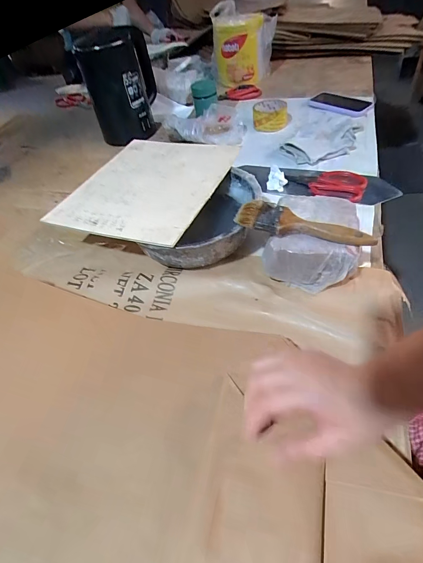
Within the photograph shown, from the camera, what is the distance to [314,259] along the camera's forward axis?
40.9cm

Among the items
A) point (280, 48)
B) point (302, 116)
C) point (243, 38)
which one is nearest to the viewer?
point (302, 116)

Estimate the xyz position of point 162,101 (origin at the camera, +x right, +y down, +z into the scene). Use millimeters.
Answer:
(-155, -579, 1020)

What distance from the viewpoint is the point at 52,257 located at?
0.562 m

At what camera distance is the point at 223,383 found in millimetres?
326

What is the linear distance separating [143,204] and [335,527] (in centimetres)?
45.0

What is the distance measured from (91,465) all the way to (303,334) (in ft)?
0.876

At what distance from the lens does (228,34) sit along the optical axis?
107.1 centimetres

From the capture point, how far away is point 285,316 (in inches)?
16.43

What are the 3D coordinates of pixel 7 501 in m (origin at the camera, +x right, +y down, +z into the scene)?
(-0.173, 0.186, 0.270)

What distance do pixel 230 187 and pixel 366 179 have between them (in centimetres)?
26.3

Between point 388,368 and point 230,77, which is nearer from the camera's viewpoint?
point 388,368

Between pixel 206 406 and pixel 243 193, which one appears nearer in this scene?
pixel 206 406

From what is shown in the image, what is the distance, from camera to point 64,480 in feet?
0.929

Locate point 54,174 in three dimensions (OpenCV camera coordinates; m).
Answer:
(-0.400, -0.271, 0.809)

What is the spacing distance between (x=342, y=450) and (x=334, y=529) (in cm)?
6.4

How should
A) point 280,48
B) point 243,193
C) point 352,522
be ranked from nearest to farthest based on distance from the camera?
point 352,522, point 243,193, point 280,48

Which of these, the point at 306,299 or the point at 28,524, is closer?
the point at 28,524

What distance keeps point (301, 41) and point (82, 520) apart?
5.206 feet

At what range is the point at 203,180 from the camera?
0.530 metres

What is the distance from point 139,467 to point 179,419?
0.173ft

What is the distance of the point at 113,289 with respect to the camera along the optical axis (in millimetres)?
487

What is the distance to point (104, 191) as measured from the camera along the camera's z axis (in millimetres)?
541
